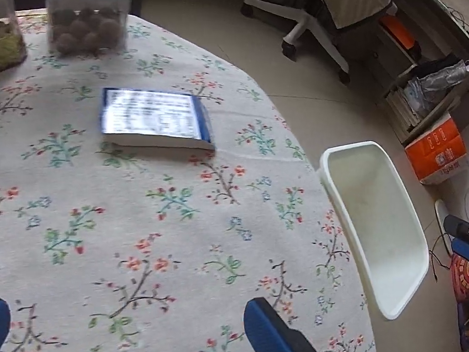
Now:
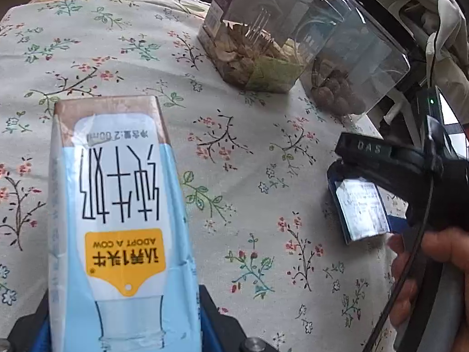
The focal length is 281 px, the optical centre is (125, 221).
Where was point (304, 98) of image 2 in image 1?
[42, 56]
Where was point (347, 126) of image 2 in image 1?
[106, 56]
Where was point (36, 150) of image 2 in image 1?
out of view
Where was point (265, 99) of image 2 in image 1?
out of view
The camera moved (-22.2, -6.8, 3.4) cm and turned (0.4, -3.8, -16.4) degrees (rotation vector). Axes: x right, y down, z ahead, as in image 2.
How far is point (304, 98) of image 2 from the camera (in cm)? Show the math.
Same point in image 1: (42, 56)
Lens distortion: too large to triangulate
Depth by eye ≈ 24.8 cm
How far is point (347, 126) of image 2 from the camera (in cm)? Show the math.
Same point in image 1: (106, 56)
Lens distortion: too large to triangulate
Depth by eye ≈ 25.0 cm
